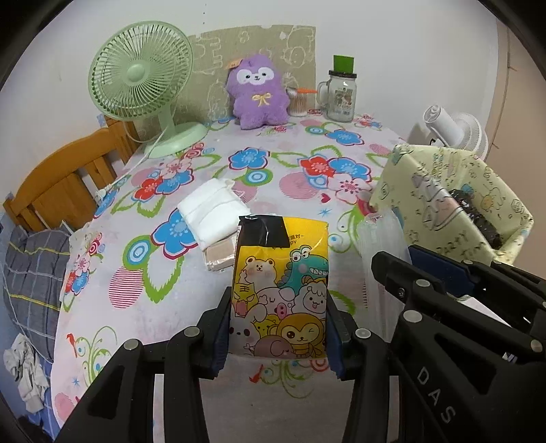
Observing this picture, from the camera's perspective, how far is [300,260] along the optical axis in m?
0.10

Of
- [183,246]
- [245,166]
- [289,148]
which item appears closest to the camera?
[183,246]

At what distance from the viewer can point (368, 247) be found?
144 mm

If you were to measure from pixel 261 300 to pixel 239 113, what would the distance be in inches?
18.52

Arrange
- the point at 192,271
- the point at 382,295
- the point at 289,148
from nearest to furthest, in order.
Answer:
the point at 382,295
the point at 192,271
the point at 289,148

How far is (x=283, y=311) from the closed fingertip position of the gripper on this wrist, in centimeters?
3.7

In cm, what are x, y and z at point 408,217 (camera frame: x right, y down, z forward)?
(13.2, -2.0, 17.7)

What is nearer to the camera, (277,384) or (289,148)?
(277,384)

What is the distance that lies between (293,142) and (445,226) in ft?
1.08

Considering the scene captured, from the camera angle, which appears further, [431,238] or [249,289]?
[431,238]

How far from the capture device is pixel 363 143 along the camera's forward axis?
0.38m

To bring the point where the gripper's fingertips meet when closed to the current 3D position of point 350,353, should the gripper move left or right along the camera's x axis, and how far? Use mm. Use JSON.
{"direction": "right", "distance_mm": 29}

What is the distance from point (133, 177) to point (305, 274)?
428mm

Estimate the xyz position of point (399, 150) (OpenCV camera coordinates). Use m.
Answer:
(0.123, -0.087, 0.168)

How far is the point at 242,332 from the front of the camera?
0.297 feet

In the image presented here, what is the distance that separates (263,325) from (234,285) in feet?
0.08

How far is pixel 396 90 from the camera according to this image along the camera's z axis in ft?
1.69

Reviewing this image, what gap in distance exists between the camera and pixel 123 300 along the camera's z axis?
0.19 m

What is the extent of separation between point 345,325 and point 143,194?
0.37m

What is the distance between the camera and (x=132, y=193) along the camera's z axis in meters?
0.32

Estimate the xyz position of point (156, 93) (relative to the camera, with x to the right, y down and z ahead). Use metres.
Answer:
(-0.223, -0.273, 0.276)

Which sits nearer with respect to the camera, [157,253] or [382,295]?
[382,295]

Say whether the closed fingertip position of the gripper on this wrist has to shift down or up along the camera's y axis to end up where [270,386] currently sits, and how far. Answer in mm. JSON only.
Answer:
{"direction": "down", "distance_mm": 83}

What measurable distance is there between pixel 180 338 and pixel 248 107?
1.585 feet

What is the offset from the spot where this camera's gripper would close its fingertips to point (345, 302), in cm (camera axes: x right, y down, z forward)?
(6.5, 2.4, 5.0)

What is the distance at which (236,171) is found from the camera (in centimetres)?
32.8

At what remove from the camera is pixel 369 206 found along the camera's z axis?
0.26 metres
